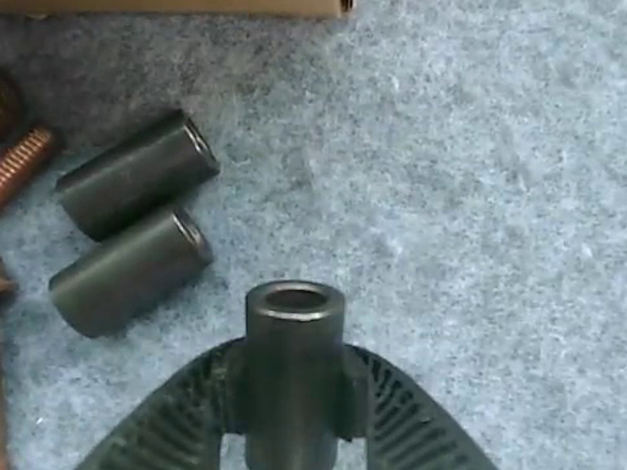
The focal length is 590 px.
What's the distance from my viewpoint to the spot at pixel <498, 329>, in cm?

14.1

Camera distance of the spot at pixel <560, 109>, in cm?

14.5

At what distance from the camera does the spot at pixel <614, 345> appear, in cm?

13.7

